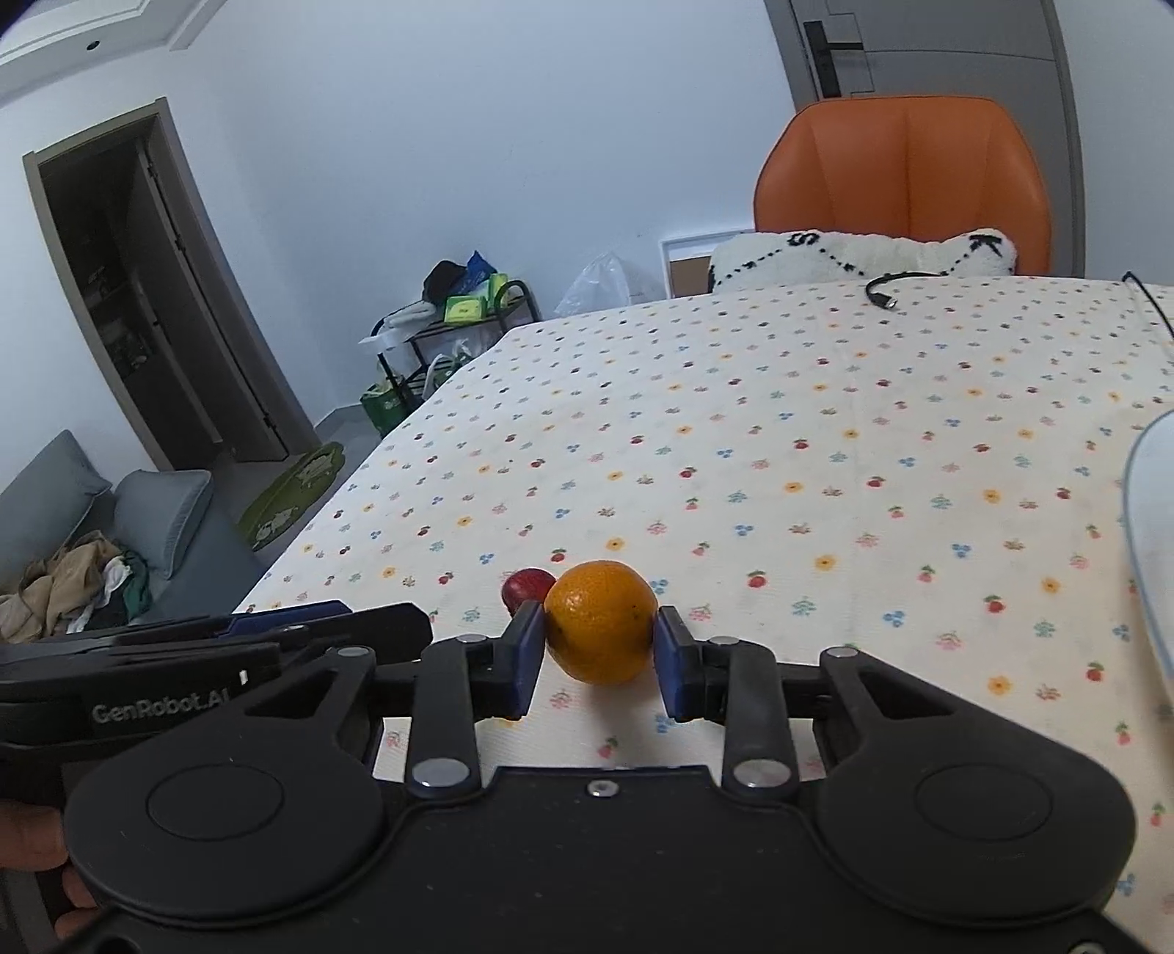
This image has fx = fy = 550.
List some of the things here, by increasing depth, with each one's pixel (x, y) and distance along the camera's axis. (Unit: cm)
- red round fruit: [524, 585], 19.0 cm
- orange leather chair: [924, 169], 61.9 cm
- gray pillow: [158, 516], 115.6 cm
- white plastic bag: [608, 282], 150.1 cm
- gray door: [211, 271], 198.6 cm
- black metal rack: [409, 390], 206.1 cm
- gray door: [174, 296], 211.5 cm
- green floor mat: [285, 501], 215.3 cm

